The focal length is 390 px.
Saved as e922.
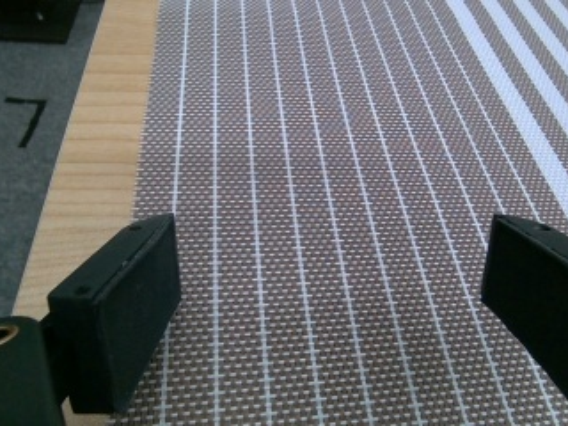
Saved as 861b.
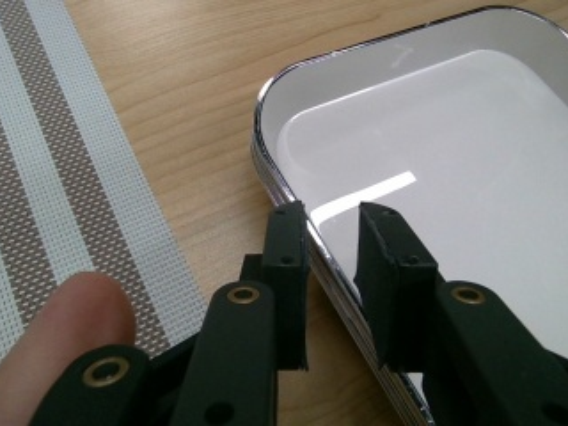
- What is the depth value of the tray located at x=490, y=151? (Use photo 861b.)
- 16.0 cm
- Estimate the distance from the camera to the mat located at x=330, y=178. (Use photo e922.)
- 13.5 cm
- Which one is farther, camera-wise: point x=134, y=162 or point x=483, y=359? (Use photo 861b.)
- point x=134, y=162
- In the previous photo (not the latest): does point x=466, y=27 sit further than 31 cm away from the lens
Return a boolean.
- false
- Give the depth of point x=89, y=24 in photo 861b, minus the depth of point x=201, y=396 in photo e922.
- 7.2 cm
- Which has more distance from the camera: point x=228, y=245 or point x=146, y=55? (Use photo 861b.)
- point x=146, y=55
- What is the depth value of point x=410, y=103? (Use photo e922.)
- 16.1 cm
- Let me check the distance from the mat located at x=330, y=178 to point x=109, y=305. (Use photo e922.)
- 8.8 cm
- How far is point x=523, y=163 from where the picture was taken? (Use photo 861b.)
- 15.9 cm
